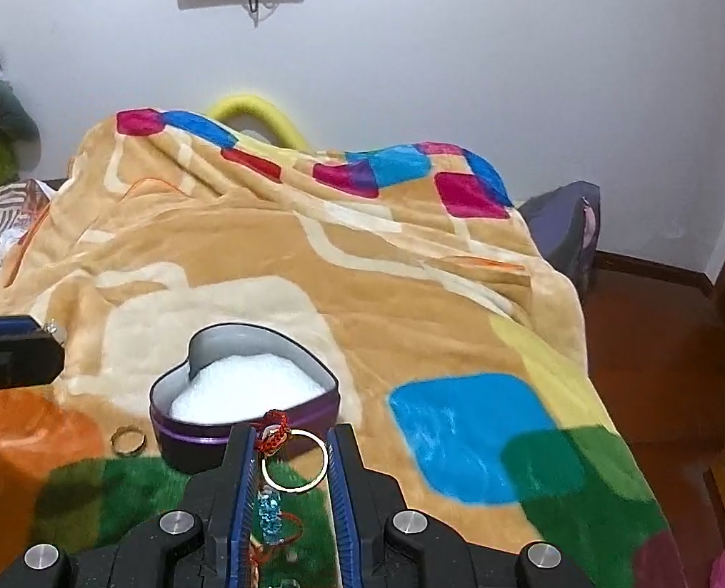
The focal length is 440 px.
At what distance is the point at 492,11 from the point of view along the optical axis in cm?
115.0

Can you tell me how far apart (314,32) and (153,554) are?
1456 mm

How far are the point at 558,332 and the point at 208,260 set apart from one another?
1.280 ft

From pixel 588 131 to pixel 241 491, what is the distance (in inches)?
64.94

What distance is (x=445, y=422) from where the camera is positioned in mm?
253

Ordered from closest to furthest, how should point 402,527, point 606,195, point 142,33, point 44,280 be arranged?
point 402,527, point 44,280, point 142,33, point 606,195

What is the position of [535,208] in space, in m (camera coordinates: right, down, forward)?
(0.591, -0.291, 1.399)

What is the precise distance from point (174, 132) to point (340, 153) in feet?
1.047

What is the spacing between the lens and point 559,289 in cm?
51.0

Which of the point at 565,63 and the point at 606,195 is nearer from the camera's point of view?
the point at 565,63

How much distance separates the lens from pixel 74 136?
1.378m

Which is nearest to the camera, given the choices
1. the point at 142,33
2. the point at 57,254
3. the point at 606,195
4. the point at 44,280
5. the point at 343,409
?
the point at 343,409

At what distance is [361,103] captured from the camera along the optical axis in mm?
1355

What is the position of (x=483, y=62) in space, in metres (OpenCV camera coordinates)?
(0.419, -0.744, 1.253)

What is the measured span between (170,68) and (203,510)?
156.6cm

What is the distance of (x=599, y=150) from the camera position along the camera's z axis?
54.73 inches

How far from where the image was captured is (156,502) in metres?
0.185

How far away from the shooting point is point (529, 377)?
294 millimetres

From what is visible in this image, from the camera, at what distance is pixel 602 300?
1.488m

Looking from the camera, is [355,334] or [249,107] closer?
[355,334]

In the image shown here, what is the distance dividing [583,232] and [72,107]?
185.1cm

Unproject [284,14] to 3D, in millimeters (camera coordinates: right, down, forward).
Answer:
(-203, -891, 1182)
